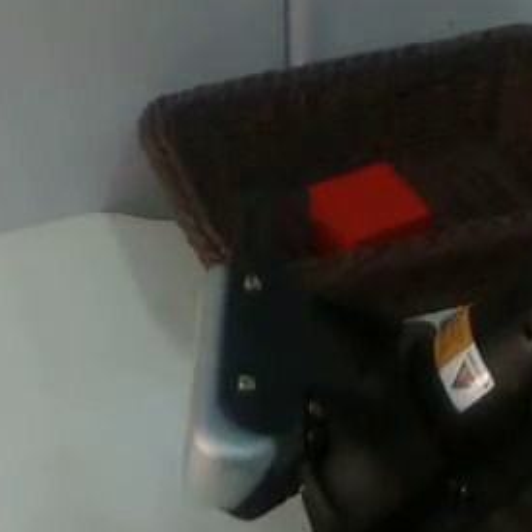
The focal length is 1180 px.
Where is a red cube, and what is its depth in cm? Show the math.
Pixel: (366, 209)
Opposite edges: (310, 225), (417, 191)
Span in the image = √((417 - 310)² + (225 - 191)²) = 112 px
Physical span ≈ 6.0 cm
Depth = focal length × physical span / span in the image = 1180 × 6.0 / 112 = 63.2 cm
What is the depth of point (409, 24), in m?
0.742
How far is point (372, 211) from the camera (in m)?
0.629
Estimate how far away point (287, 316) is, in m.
0.363
